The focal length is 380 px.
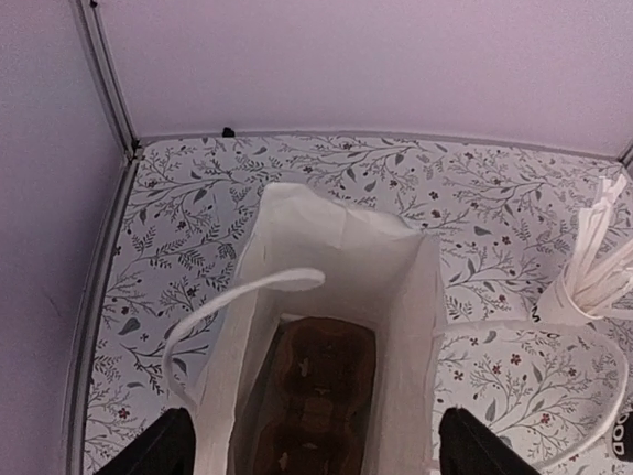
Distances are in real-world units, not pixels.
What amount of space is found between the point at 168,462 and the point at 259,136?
24.76 inches

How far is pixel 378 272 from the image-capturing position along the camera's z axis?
0.28m

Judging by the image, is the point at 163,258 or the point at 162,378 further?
the point at 163,258

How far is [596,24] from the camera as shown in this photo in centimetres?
47.8

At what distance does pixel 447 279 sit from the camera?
1.678 feet

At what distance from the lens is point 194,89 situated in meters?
0.59

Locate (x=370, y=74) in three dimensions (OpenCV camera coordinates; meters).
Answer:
(0.092, -0.277, 0.594)

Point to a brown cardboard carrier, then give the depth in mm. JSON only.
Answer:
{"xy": [310, 406], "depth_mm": 368}

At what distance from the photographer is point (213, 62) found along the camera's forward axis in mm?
549

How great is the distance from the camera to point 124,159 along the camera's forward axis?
0.62 m

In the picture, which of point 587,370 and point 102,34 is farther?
point 102,34

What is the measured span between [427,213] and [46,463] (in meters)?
0.66

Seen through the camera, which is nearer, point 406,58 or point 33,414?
point 33,414

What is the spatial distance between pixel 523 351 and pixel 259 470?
37.7 cm

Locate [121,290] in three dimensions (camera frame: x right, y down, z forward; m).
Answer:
(-0.268, 0.072, 0.467)

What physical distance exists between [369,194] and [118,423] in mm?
487

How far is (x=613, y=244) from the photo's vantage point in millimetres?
577

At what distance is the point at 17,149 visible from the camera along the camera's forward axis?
338 millimetres
